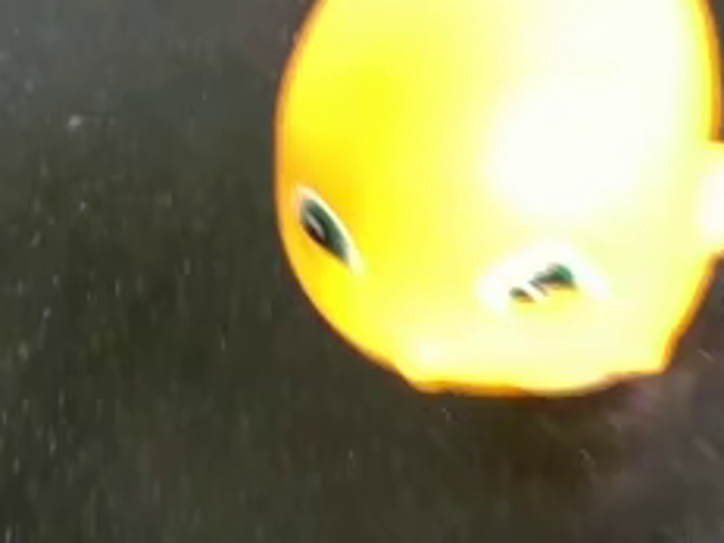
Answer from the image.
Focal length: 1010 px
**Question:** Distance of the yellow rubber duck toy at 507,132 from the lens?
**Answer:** 118 millimetres

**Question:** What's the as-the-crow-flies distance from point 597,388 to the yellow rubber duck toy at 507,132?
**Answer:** 134 millimetres

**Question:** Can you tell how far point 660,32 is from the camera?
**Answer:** 124 millimetres

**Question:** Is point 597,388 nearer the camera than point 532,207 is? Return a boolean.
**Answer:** false

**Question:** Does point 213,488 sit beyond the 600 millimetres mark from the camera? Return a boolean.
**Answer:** false

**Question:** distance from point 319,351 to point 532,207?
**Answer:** 146 millimetres

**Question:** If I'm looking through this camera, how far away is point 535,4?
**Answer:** 120 millimetres

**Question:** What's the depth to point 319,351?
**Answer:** 259 millimetres

